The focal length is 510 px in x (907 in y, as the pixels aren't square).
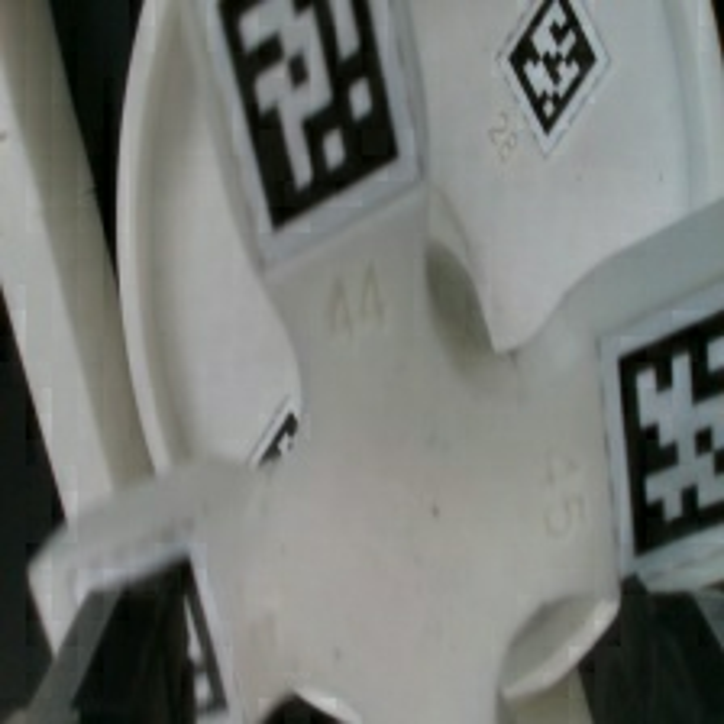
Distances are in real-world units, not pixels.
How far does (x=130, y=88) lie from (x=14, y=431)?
4.08 inches

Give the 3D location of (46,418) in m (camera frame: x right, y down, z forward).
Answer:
(-0.114, 0.012, 0.182)

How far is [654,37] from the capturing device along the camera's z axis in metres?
0.162

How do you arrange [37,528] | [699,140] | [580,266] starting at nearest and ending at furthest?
[699,140] → [580,266] → [37,528]

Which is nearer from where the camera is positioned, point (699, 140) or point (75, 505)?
point (699, 140)

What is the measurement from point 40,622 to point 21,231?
109 millimetres

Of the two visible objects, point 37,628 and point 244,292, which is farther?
point 37,628

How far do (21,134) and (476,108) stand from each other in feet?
0.485

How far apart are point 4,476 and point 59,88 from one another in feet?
0.324

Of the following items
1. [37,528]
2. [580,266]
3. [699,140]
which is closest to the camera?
[699,140]

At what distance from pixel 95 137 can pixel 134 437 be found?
0.208 ft

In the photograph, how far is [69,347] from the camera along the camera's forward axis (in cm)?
17.6

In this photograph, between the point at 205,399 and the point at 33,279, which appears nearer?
the point at 33,279

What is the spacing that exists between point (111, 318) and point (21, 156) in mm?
41

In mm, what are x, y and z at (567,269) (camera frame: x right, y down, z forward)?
(70, -17, 179)

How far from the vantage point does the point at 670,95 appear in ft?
0.538

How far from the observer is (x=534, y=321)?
0.601ft

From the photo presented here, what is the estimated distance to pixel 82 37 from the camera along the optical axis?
0.592 ft

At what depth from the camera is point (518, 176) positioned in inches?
6.89

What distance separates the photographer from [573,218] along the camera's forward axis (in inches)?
6.92

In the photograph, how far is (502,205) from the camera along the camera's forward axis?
6.97 inches

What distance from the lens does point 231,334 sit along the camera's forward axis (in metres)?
0.192

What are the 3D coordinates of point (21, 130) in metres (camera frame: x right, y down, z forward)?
(-0.110, -0.040, 0.163)
